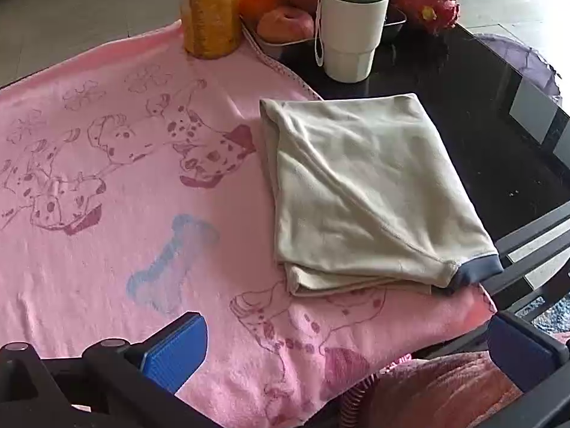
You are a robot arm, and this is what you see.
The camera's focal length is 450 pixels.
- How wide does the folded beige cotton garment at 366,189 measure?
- 17.9 cm
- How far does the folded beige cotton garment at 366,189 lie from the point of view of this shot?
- 41.0 cm
